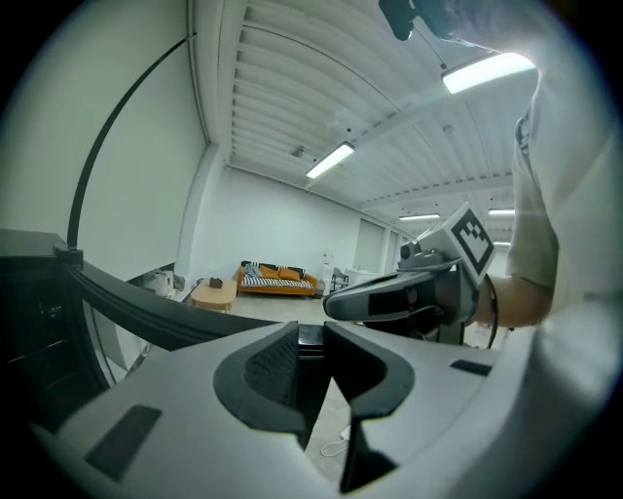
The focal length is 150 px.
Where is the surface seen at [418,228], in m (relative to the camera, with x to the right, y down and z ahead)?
(4.676, -0.933, 5.570)

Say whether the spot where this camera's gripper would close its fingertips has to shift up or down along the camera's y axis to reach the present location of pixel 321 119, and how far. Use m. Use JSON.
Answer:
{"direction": "up", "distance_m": 1.889}

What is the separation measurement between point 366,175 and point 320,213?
1.688 m

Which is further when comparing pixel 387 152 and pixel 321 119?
pixel 387 152

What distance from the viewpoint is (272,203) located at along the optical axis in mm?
3570

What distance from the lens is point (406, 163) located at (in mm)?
2155

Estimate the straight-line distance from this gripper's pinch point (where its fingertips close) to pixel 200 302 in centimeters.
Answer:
173.4

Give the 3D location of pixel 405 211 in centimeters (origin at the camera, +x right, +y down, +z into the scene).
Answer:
(312.8, -129.0, 430.7)

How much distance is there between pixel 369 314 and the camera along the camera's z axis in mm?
121

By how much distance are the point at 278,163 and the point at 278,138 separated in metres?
0.845

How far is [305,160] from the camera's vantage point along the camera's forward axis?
279.8 cm

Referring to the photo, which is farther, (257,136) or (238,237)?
(238,237)

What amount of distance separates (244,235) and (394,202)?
3.936 m

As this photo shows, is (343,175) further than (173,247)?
Yes

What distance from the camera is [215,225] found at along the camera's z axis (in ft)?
9.832

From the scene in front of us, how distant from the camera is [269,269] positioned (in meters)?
3.470

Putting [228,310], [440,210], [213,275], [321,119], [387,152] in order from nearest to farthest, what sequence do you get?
[228,310] → [321,119] → [387,152] → [213,275] → [440,210]

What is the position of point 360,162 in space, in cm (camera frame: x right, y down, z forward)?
(95.6, -168.9, 251.2)

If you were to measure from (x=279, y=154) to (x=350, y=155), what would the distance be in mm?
1433

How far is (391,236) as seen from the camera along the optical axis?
5798mm

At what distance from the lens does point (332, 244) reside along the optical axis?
447.6 cm

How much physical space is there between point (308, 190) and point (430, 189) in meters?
3.038

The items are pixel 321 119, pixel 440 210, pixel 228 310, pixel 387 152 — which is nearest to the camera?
pixel 228 310

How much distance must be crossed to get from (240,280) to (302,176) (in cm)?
288.1

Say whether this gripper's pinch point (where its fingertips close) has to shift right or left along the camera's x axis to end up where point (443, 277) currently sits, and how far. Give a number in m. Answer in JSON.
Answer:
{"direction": "right", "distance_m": 0.119}

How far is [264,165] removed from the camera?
3193 mm

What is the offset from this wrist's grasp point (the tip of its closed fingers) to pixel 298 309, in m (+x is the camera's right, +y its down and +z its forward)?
(-0.261, 1.143, 2.714)
